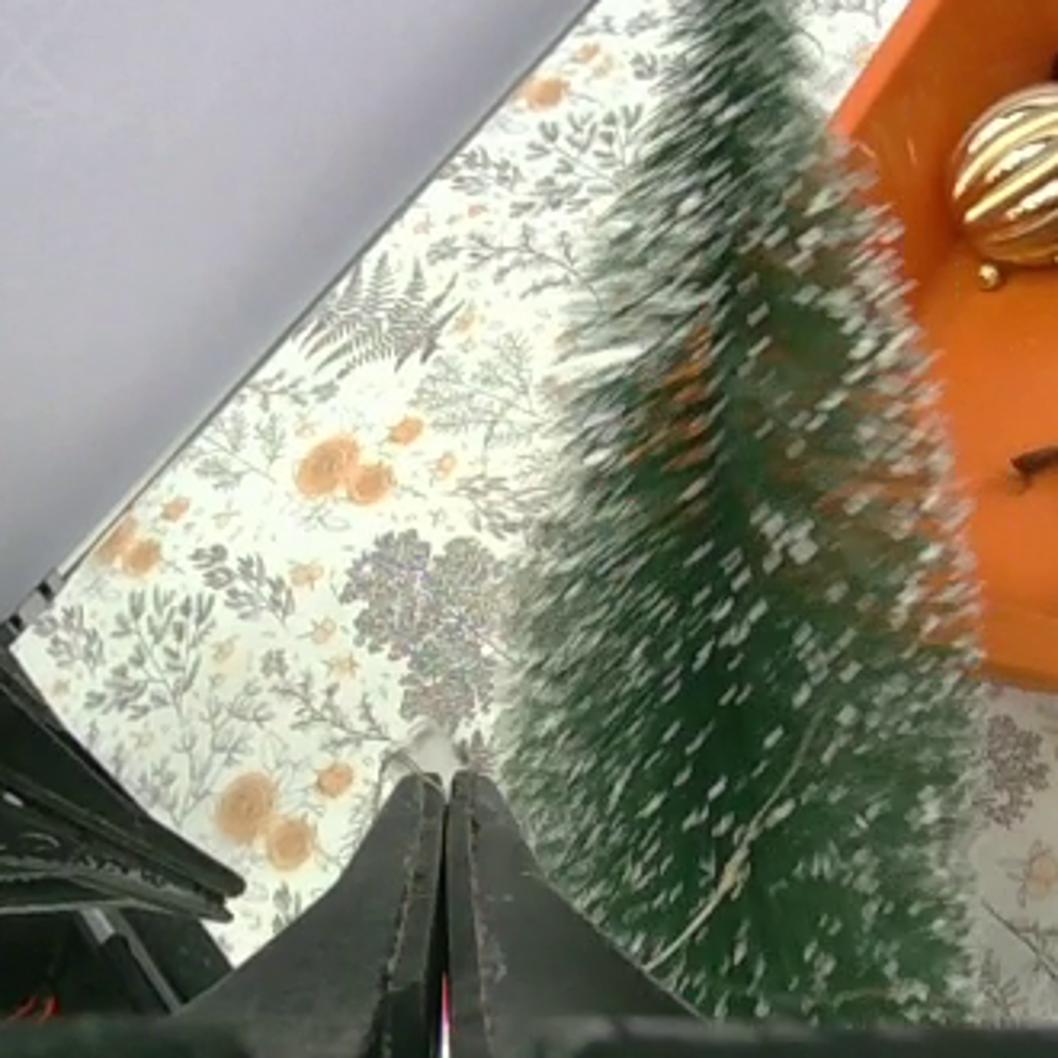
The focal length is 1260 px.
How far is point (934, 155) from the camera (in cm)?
57.0
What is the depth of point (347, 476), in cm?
75.1
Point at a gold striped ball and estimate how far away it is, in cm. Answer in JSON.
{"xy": [1043, 168], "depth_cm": 52.3}
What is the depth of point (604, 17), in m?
0.843
